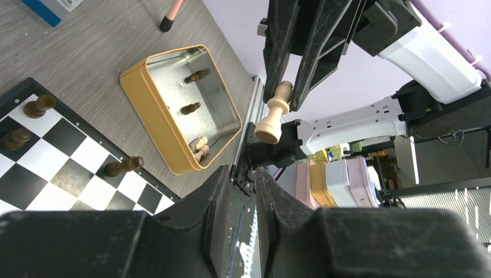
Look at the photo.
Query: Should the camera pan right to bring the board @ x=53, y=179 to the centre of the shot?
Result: no
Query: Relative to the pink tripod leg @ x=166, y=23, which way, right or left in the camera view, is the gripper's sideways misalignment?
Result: right
